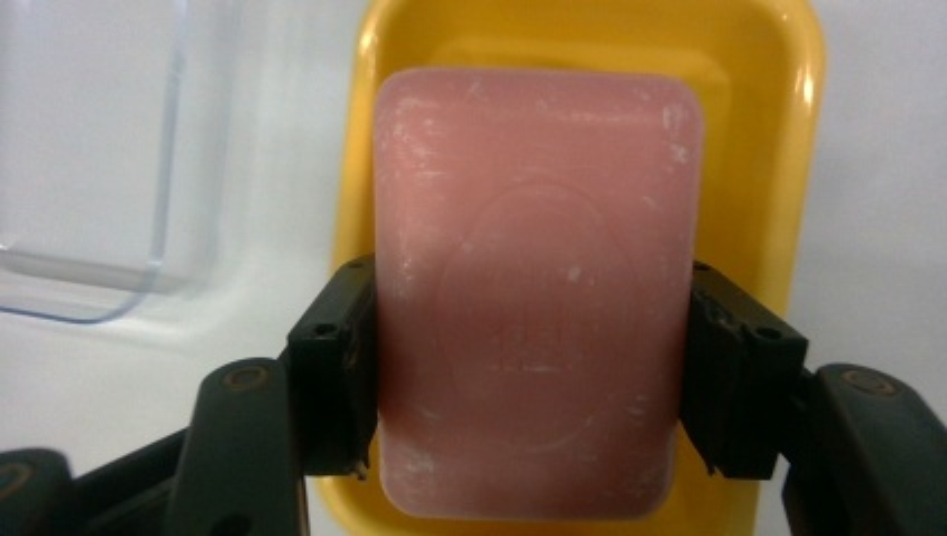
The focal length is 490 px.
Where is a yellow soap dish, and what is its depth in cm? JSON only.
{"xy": [785, 135], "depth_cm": 9.0}
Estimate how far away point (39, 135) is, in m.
0.152
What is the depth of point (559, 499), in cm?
7.6
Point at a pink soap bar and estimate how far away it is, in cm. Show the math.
Location: (537, 278)
Opposite edges: (378, 293), (689, 293)
Size in pixels = 689 − 378 = 311 px
True size ≈ 4.6 cm
Depth = focal length × true size ÷ size in pixels = 490 × 4.6 ÷ 311 = 7.2 cm
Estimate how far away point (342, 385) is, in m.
0.067
